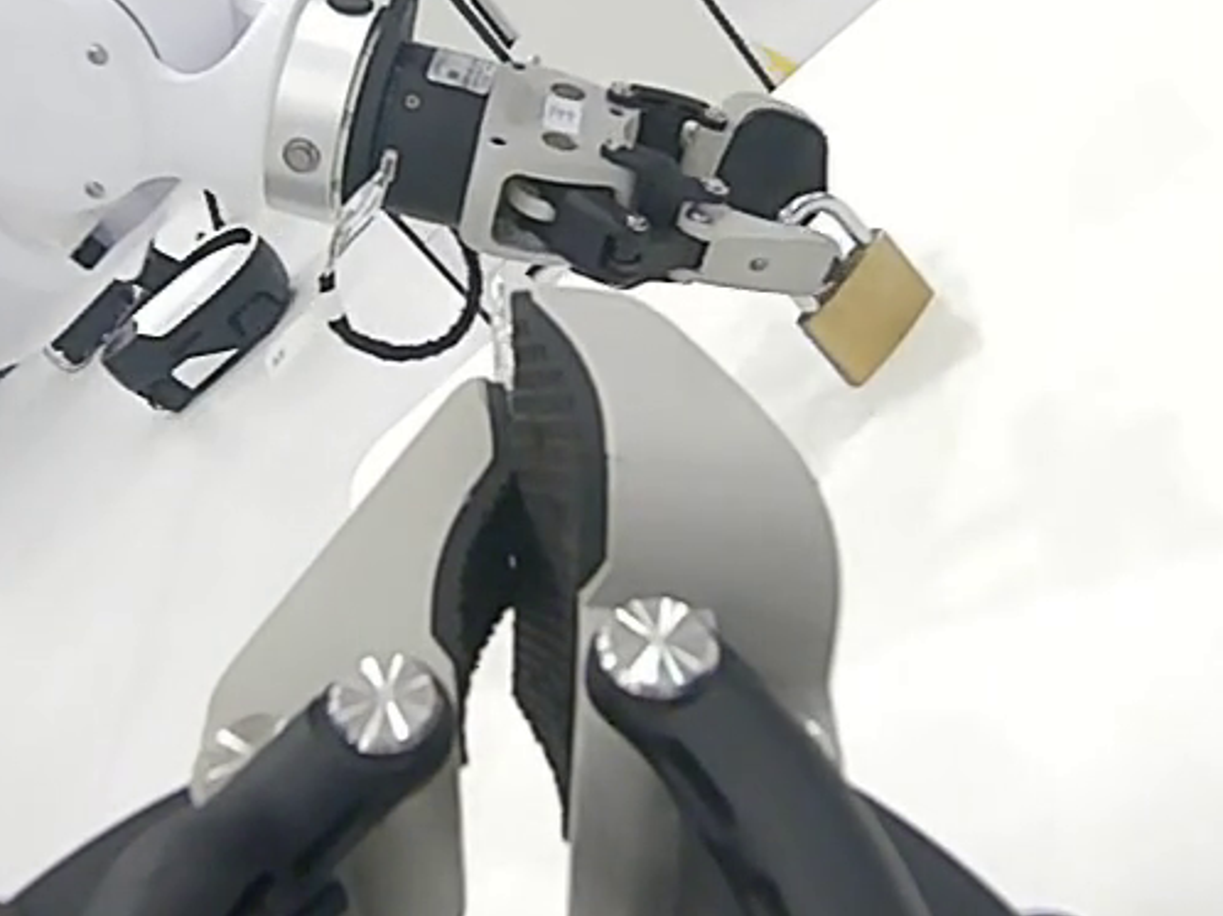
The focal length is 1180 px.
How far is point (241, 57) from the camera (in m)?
0.35
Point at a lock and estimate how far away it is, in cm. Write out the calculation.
Location: (873, 310)
Edges: (801, 319), (886, 234)
Apparent size = √((886 − 801)² + (319 − 234)²) = 120 px
True size ≈ 4.3 cm
Depth = focal length × true size / apparent size = 1180 × 4.3 / 120 = 42.3 cm
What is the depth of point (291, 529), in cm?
272.0
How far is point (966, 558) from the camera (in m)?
0.32
